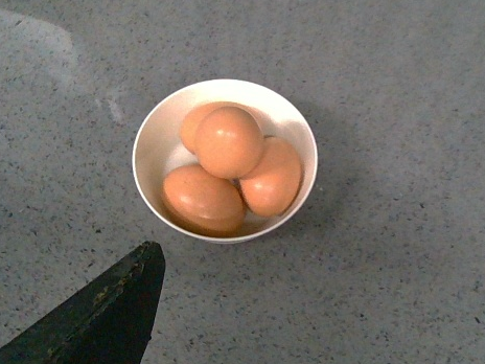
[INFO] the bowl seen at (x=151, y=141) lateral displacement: left 4 inches
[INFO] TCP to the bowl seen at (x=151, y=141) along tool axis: 7 inches
